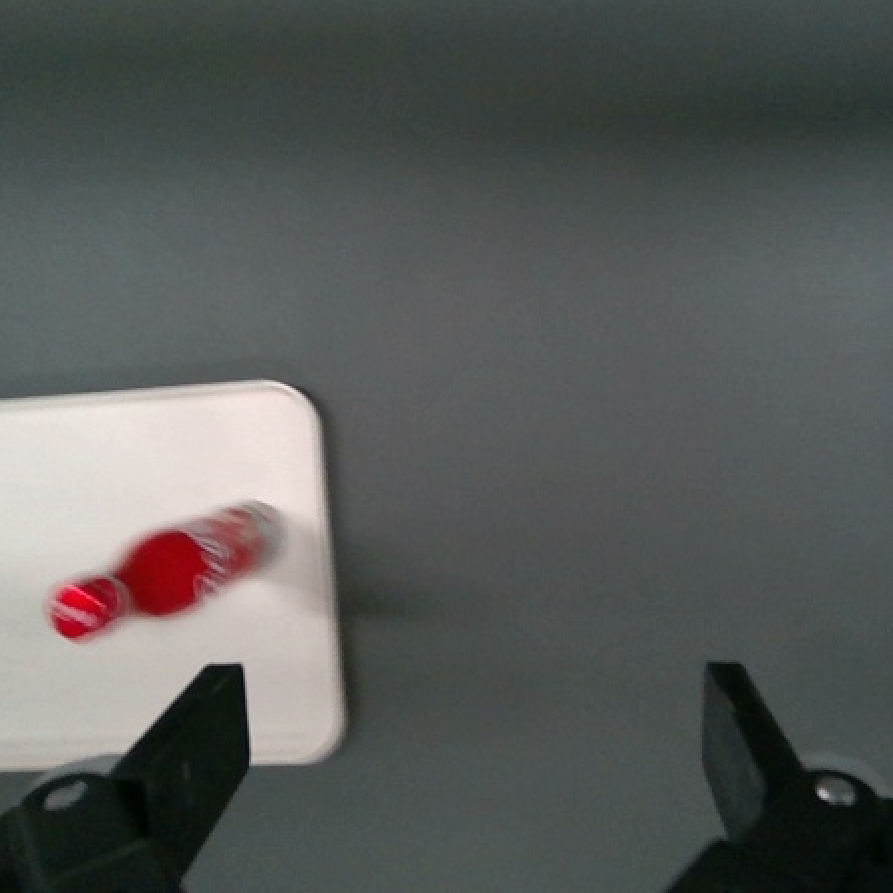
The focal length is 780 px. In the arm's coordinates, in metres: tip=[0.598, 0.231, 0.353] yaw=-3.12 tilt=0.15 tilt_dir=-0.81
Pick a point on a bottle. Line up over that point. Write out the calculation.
Bottle: pixel (177, 566)
Where the gripper would land: (558, 480)
Offset right in the image ≈ -0.191 m
Offset up in the image ≈ -0.028 m
Image right, in the arm's axes = (cos(yaw), sin(yaw)) = (cos(-3.12), sin(-3.12)) = (-1.000, -0.022)
Image up, in the arm's axes = (-sin(yaw), cos(yaw)) = (0.022, -1.000)
Move = offset right × image right + offset up × image up = -0.191 × (-1.000, -0.022) + (-0.028) × (0.022, -1.000) = (0.190, 0.032) m
Target = tip + move = (0.598, 0.231) + (0.190, 0.032) = (0.788, 0.263) m
Distance to move = √(0.190² + 0.032²) = 0.193 m
Lined up already (within 0.02 m)? 0.193 ≥ 0.02, so no
